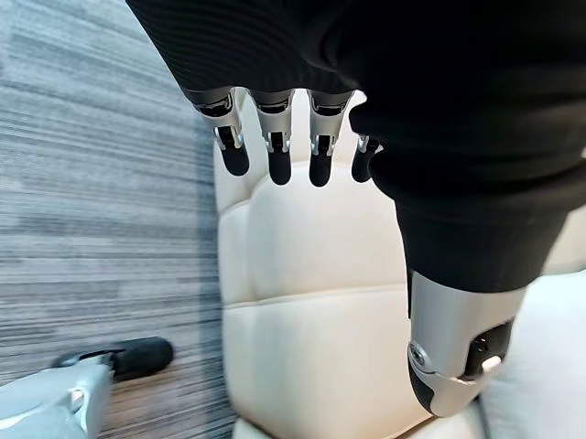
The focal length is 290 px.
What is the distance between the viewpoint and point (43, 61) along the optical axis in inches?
22.03

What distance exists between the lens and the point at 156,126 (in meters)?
0.645

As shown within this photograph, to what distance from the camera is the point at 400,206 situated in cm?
6.2

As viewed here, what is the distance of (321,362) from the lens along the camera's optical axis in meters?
0.331

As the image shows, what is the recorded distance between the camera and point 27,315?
458mm

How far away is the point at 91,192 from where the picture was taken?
55.1cm

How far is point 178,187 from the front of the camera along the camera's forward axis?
0.640m

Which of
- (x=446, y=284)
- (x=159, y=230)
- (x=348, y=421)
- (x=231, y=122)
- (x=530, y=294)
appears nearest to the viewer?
(x=446, y=284)

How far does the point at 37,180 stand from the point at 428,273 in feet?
2.234

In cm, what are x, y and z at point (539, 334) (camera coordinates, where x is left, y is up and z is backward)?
(-34.6, -14.2, -40.9)

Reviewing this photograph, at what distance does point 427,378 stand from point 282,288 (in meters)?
0.310

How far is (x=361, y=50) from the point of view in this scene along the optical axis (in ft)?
0.176

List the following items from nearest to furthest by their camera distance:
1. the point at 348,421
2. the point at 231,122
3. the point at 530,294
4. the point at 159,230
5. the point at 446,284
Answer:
the point at 446,284
the point at 231,122
the point at 348,421
the point at 530,294
the point at 159,230

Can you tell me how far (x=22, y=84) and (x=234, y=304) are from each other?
58.2 centimetres

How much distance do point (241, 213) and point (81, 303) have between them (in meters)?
0.321

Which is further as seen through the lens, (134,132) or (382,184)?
(134,132)

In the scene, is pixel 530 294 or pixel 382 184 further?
pixel 530 294

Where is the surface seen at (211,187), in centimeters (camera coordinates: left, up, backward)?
(21.2, 11.5, -68.0)

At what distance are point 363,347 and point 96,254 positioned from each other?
50.4cm

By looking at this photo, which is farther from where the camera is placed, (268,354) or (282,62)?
(268,354)

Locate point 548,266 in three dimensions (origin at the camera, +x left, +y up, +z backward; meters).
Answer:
(-0.524, -0.065, -0.599)

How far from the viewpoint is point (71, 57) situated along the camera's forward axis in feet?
1.931

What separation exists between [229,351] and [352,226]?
13.48 inches
